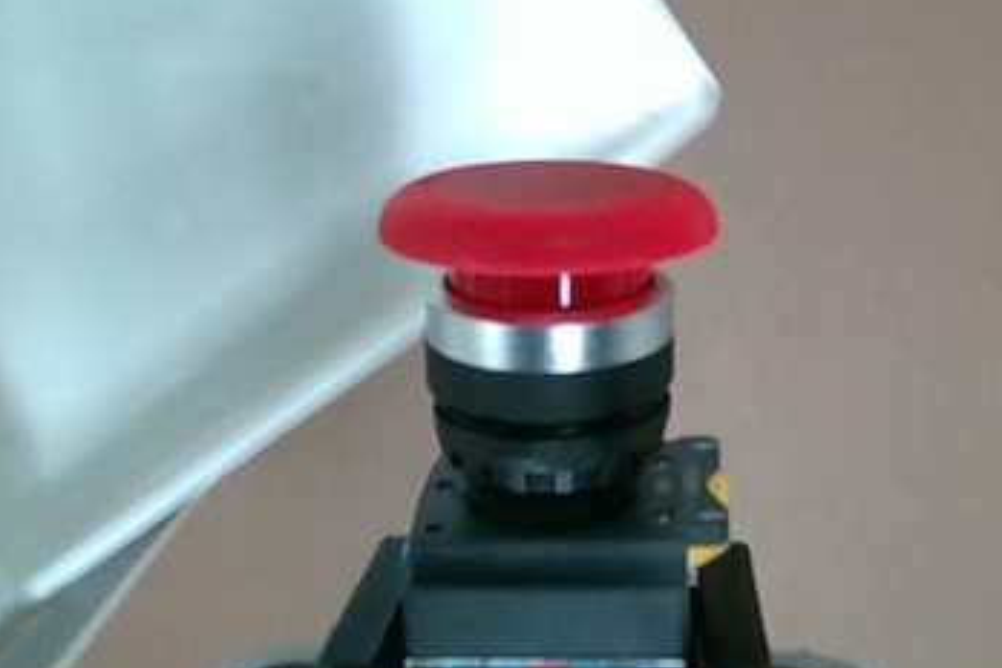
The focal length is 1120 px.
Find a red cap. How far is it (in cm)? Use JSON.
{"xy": [548, 220], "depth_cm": 12.6}
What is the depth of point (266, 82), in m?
0.32
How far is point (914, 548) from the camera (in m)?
0.50
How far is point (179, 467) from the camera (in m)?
0.32
